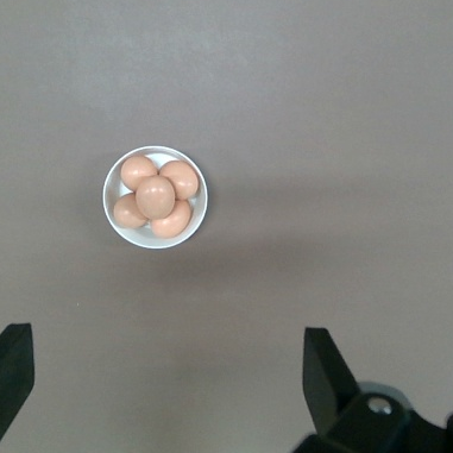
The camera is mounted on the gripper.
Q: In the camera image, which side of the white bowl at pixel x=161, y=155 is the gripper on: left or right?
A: Right
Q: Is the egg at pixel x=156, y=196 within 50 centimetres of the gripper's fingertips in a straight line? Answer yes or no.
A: Yes
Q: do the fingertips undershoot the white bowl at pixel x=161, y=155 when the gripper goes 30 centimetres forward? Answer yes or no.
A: Yes
